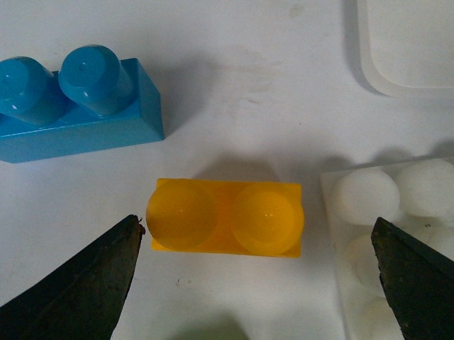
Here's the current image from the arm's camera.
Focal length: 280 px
need width of the yellow block at (194, 215)
In cm, please. Round it. Answer: About 3cm
From end to end, how long is the yellow block at (194, 215)? In cm, please. Round it. Answer: About 6cm
